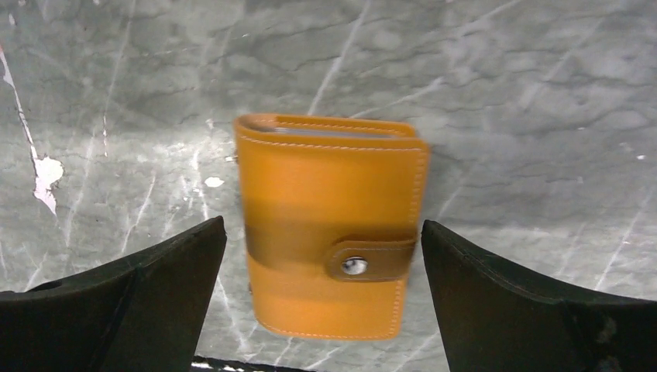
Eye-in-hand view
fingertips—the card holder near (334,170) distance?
3.7 centimetres
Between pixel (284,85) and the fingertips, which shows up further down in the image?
the fingertips
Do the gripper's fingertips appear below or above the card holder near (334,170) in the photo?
below
